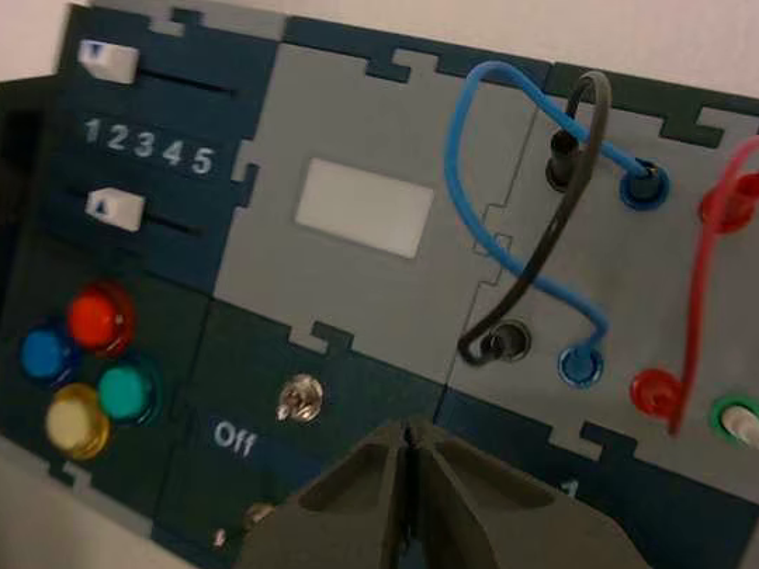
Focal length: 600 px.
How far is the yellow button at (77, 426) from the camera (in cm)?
25.9
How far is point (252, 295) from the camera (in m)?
0.228
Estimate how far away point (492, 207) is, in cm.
19.4
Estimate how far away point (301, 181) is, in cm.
21.9
